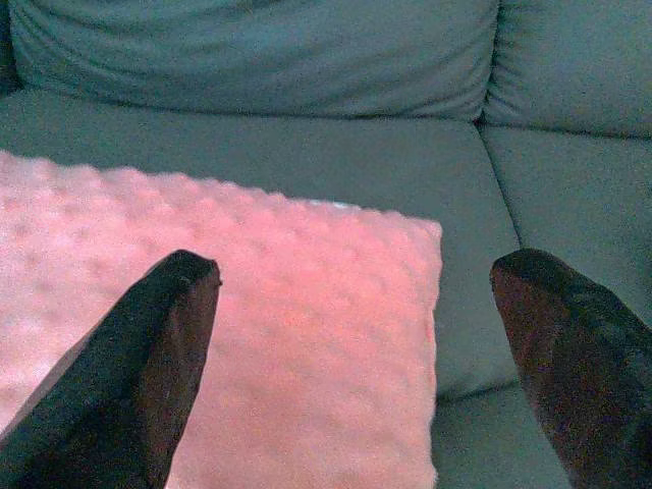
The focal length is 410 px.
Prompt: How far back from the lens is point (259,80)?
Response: 36 cm

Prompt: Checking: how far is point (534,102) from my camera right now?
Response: 40 cm

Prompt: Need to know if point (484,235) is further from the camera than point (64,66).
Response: no

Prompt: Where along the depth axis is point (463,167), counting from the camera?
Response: 35 cm

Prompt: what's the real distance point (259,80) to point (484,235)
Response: 23 cm

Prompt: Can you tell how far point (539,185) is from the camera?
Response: 35 cm

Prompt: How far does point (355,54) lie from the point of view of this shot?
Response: 36 cm

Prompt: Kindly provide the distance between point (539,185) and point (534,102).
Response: 10 cm

